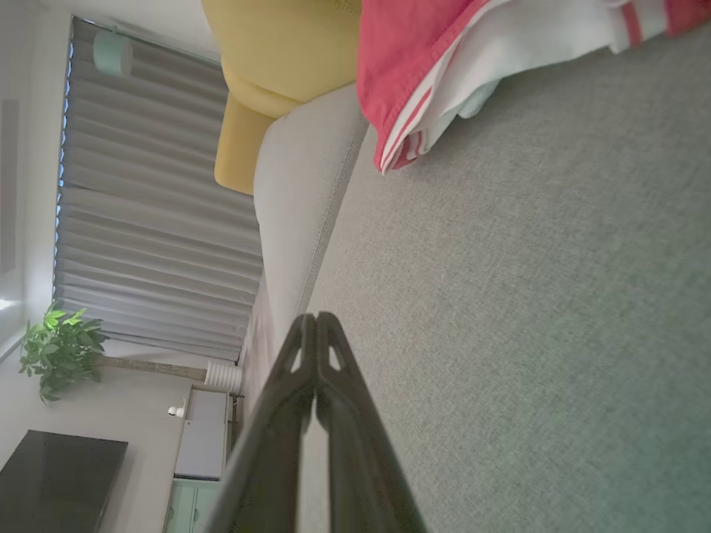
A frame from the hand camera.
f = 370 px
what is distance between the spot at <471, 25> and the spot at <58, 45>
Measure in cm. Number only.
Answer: 410.1
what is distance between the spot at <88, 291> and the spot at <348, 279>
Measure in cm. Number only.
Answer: 423.6
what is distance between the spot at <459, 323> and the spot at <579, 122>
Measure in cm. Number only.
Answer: 9.7
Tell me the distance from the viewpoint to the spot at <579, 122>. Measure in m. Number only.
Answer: 0.157
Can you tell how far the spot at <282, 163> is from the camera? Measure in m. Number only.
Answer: 1.188
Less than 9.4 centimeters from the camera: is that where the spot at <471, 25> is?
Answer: Nope
